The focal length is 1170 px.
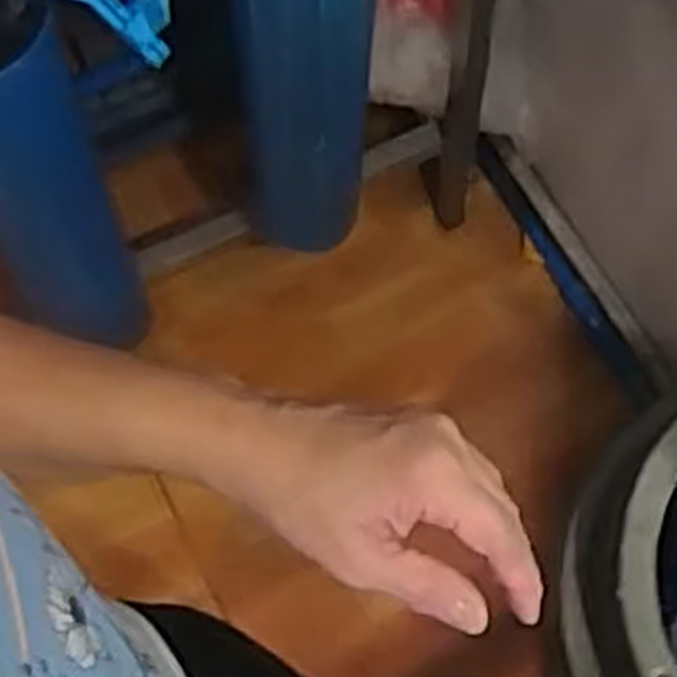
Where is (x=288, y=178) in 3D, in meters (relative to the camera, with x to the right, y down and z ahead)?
(-0.047, -0.151, 1.107)

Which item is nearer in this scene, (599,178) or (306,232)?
(306,232)

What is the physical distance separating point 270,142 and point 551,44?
0.407 metres

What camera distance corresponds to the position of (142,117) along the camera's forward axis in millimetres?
1429

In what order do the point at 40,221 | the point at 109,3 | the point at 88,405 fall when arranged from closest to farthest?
1. the point at 88,405
2. the point at 109,3
3. the point at 40,221

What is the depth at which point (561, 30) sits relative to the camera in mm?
1251

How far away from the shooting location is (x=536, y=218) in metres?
1.532

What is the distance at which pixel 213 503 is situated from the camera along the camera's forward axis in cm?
141.7

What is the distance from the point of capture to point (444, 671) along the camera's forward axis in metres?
1.366

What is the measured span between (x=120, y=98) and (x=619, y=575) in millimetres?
899

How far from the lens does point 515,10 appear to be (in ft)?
4.203

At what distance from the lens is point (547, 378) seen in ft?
4.820

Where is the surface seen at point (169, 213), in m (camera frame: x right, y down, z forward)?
(-0.228, -0.170, 1.601)

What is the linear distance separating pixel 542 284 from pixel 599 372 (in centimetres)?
14.9

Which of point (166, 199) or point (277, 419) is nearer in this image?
point (277, 419)

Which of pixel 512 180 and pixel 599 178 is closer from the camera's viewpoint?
pixel 599 178

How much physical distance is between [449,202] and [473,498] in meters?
1.146

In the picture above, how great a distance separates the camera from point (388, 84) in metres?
1.346

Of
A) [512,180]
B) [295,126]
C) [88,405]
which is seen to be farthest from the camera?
[512,180]

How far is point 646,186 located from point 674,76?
0.192 m

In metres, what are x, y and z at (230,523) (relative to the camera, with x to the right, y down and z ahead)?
(-0.127, 0.220, 1.418)

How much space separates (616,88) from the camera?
1.238m

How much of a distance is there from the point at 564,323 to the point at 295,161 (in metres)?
0.576
